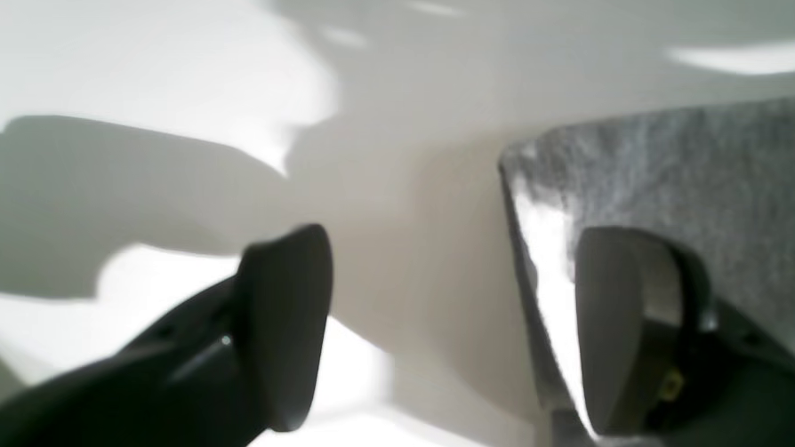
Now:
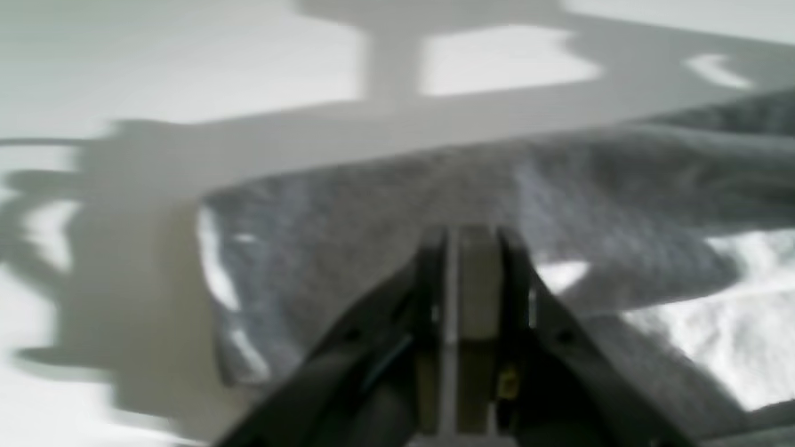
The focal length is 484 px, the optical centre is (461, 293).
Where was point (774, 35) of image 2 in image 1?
out of view
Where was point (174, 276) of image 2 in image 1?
[386, 248]
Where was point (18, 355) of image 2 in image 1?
hidden
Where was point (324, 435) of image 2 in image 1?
on the gripper
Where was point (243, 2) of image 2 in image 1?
out of view
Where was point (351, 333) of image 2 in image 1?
on the gripper
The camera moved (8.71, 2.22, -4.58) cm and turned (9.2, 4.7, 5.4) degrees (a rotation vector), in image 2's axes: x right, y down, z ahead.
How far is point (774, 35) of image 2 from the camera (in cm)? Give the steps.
Same point in image 1: out of view, so can't triangulate
Depth ≈ 20.0 cm
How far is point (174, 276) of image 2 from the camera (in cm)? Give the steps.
Same point in image 1: (386, 248)
Lens distortion: small
With the camera's turn undone = (386, 248) rotated by (-9.2, -4.7, -5.4) degrees = (344, 335)
Parallax in x = 344 - 174 = 170 px
Pixels from centre = 344 - 461 = -117 px
Depth = (focal length × move right - pixels from centre × move ahead) / parallax = (484 × 8.71 - (-117) × (-4.58)) / 170 = (4215.64 - 535.86) / 170 = 3679.78 / 170 = 21.6 cm
